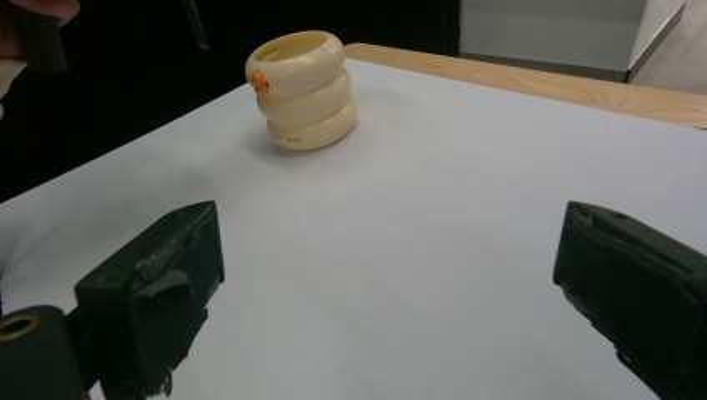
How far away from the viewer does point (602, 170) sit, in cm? 28.7 centimetres from the camera.
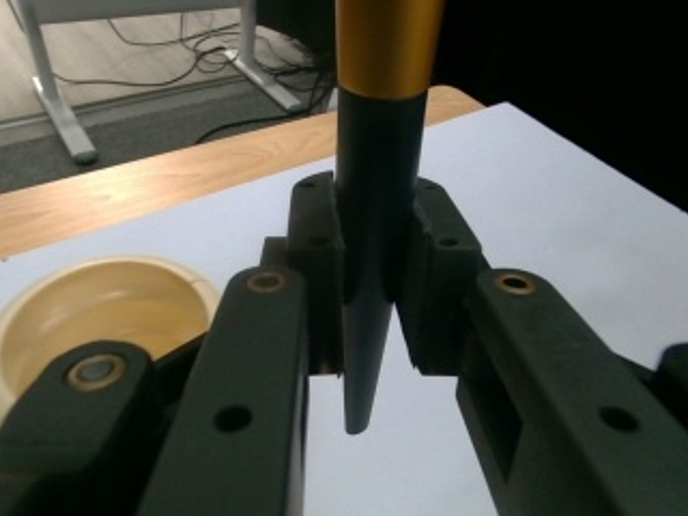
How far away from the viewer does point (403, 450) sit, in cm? 27.7 centimetres from the camera.
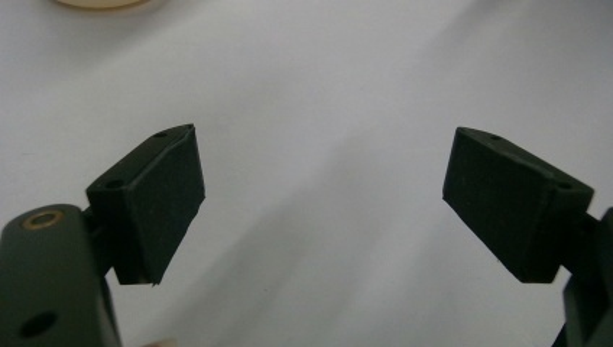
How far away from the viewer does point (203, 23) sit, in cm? 19.8 centimetres from the camera.
